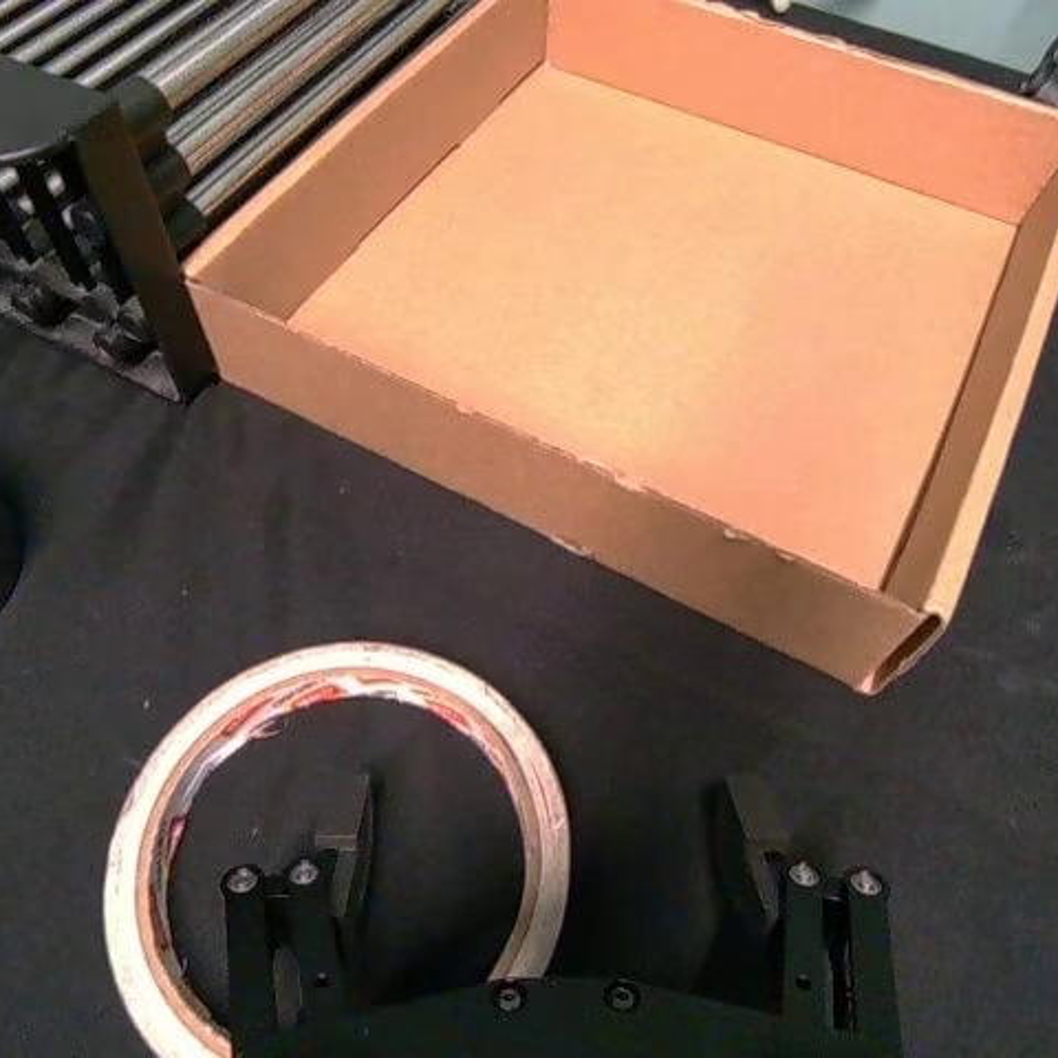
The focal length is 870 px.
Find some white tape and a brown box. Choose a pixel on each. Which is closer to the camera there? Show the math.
White tape: at (243, 710), depth ≈ 19.4 cm
Brown box: at (679, 276), depth ≈ 28.1 cm
Comparison: 19.4 < 28.1
Closer to the camera: white tape
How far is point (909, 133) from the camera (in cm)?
29.5
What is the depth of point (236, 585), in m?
0.22
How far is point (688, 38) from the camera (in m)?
0.31
